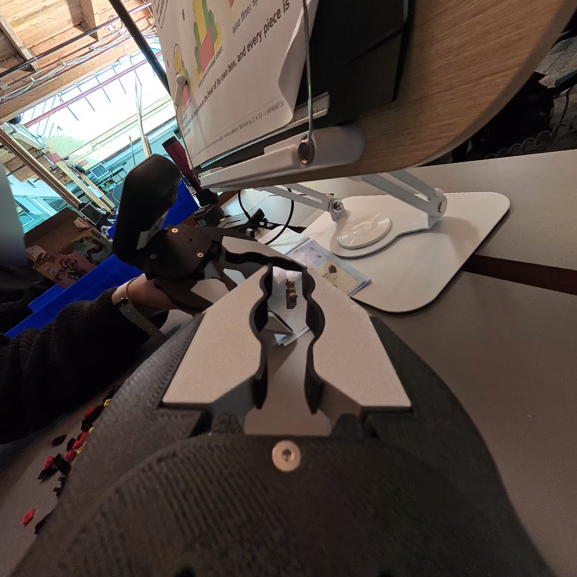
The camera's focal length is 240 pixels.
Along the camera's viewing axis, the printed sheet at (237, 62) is 14.9cm out.
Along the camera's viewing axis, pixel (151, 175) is 17.6cm out.
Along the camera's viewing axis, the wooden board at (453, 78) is 7.6cm out.
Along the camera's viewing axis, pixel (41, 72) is 409.5cm out.
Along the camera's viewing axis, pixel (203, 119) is 22.1cm out.
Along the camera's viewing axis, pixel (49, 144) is 483.7cm out.
